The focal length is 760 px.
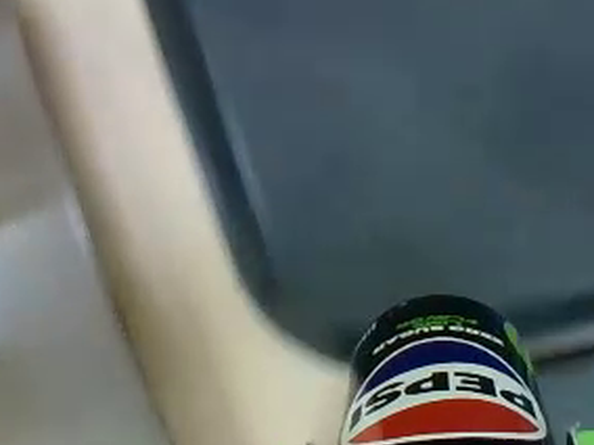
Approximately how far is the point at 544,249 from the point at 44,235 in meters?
0.201

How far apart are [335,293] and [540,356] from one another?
8.6 cm

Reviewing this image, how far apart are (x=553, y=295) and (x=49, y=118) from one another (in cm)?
21.0

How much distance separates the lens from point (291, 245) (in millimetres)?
283

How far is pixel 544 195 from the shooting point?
0.270 meters

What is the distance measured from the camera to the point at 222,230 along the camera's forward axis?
285mm

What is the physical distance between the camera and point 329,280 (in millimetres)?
284

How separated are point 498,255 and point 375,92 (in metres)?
0.076

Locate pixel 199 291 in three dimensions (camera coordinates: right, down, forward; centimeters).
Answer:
(-3.9, 2.7, 29.9)

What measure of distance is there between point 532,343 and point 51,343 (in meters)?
0.202

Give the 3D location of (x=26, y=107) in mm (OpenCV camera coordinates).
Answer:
(-111, -47, 295)

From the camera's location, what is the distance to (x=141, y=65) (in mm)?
281

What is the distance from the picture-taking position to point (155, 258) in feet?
0.979

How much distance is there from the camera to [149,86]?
28.2cm

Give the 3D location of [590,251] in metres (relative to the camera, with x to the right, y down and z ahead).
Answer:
(0.112, 0.011, 0.274)

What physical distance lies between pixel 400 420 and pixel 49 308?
21.3 cm

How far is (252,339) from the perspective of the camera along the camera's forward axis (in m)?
0.300

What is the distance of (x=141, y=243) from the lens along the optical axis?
0.977ft
